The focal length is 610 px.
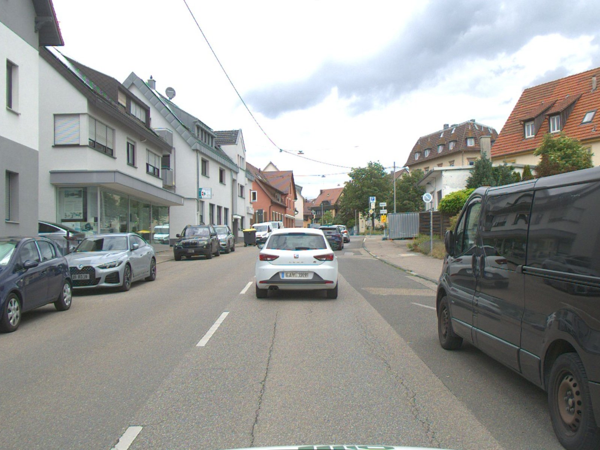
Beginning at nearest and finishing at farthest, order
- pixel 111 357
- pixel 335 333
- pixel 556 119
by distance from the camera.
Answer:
pixel 111 357, pixel 335 333, pixel 556 119

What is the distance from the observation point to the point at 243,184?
6229 centimetres

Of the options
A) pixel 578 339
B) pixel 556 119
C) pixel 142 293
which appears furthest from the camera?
pixel 556 119

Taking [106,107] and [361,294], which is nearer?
[361,294]

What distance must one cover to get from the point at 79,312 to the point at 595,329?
10.1 metres

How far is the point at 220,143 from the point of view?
60.4 m

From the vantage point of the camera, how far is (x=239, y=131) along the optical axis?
201 feet

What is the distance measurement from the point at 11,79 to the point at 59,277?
10267 millimetres

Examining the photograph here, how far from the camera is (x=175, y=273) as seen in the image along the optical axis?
21.1 m

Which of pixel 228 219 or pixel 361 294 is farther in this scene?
pixel 228 219

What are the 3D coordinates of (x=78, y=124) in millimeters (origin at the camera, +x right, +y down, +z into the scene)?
(-10064, -4370, 27749)

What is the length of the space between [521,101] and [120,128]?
1421 inches

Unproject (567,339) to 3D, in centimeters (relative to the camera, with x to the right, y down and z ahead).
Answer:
(194, 79, 436)

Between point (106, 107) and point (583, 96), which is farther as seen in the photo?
point (583, 96)

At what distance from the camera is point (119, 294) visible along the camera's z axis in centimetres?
1491

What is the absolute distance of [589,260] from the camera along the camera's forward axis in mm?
3984

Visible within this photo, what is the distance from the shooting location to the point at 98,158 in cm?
2876

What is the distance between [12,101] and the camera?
19.0 m

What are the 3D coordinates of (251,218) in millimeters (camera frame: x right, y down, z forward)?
(-5287, -670, 65580)

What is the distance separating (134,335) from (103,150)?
2322 cm

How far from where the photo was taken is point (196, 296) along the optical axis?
13547 millimetres

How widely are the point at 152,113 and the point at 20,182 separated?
28261 millimetres

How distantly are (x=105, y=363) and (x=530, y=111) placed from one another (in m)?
50.3
